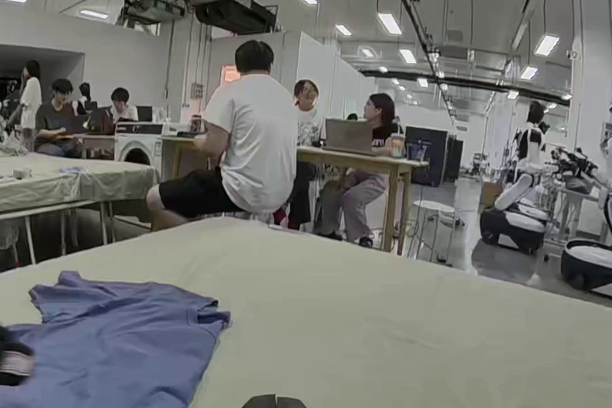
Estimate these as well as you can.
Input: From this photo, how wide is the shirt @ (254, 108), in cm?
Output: 36
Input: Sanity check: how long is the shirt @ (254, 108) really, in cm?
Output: 65
